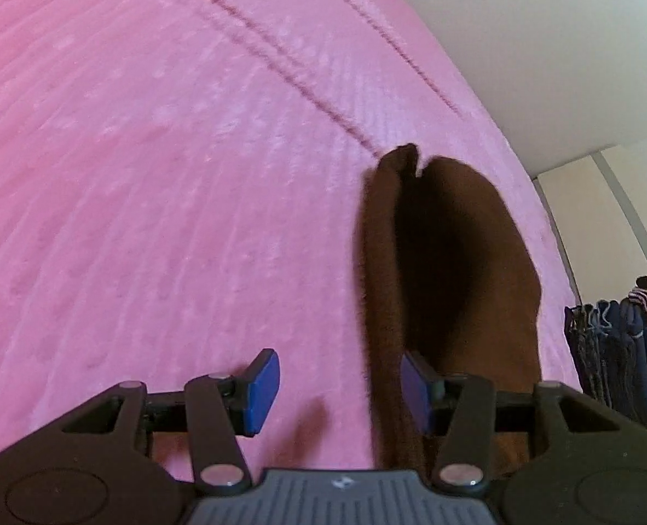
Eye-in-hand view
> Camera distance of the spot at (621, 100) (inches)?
46 inches
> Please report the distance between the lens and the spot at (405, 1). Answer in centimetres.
107 centimetres
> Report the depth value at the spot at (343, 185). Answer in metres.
0.29 metres
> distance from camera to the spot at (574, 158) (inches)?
57 inches
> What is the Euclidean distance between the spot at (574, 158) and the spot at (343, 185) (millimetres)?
1617 millimetres
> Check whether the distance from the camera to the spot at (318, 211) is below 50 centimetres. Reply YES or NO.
YES
